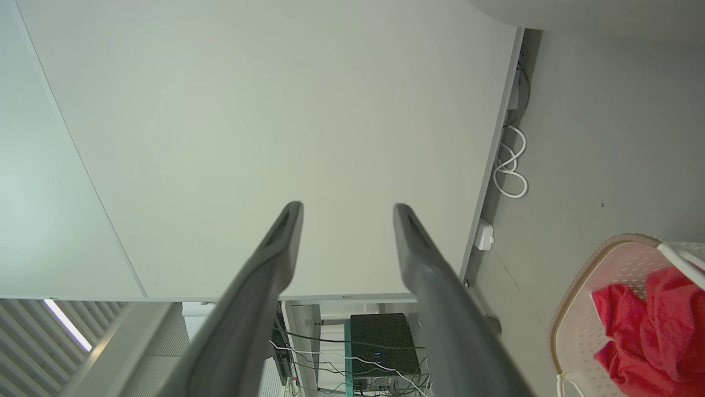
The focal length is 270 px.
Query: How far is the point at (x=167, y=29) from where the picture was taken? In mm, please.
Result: 574 millimetres.
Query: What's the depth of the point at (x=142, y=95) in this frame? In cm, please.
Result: 63.6 centimetres.
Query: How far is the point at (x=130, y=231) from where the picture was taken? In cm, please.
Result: 82.7 centimetres.
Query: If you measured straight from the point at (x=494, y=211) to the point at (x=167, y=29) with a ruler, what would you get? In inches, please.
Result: 40.0 inches.
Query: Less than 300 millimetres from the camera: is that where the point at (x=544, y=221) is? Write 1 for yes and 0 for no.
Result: 0
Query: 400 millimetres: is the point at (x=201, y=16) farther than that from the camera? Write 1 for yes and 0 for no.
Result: 1
